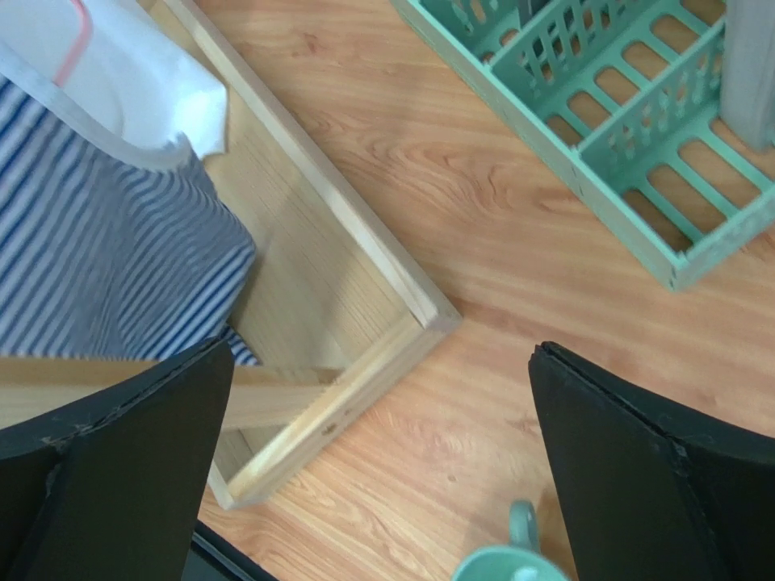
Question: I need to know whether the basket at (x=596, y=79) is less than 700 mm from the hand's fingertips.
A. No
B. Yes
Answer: B.

